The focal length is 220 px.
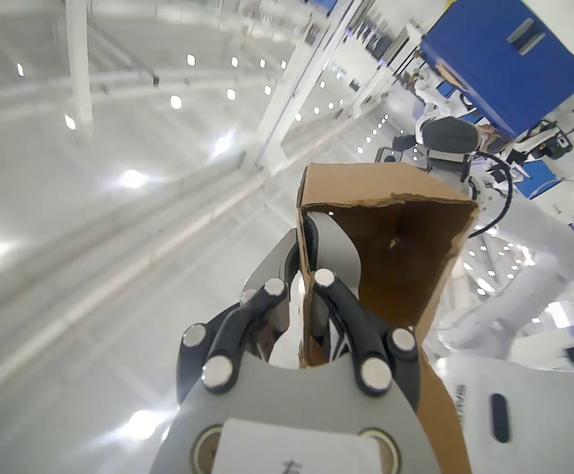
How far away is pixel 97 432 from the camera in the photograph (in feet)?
6.617

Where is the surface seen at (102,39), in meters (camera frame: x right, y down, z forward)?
(-3.521, -3.396, 3.381)

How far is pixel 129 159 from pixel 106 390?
3264mm

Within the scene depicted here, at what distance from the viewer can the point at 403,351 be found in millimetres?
64

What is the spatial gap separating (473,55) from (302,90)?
174.25 inches

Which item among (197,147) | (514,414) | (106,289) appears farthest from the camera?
(197,147)

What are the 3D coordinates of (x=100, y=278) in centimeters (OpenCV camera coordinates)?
(-260.4, 67.9, 267.0)

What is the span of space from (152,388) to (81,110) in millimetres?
3954

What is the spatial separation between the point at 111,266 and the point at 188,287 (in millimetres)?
1084

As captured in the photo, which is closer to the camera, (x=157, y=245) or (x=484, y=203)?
(x=484, y=203)

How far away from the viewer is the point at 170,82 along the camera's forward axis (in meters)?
4.131

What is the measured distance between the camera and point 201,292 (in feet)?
10.793

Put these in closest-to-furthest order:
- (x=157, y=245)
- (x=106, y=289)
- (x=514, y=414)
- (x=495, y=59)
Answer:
(x=514, y=414) → (x=495, y=59) → (x=106, y=289) → (x=157, y=245)

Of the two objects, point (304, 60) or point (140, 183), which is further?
point (304, 60)

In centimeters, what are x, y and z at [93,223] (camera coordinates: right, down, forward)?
(-286.9, -5.9, 284.8)

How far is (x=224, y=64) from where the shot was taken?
5.221 meters

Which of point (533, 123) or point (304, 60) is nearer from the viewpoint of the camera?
point (533, 123)

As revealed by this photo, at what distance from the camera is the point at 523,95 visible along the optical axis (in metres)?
0.827

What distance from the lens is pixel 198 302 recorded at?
10.500 ft

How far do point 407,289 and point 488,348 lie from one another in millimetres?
512

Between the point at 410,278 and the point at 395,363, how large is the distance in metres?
0.105

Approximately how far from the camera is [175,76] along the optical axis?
13.869 feet

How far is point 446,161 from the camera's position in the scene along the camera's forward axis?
0.855ft
